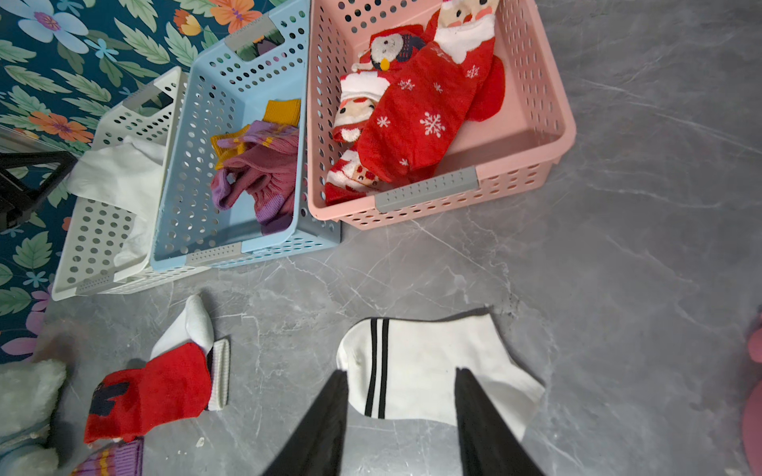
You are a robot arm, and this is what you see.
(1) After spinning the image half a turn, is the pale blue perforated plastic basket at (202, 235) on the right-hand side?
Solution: yes
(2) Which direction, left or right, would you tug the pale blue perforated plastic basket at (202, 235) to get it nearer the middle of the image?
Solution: right
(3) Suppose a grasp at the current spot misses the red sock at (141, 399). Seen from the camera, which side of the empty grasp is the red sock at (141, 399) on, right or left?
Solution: left
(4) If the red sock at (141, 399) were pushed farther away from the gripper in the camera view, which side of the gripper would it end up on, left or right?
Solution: left
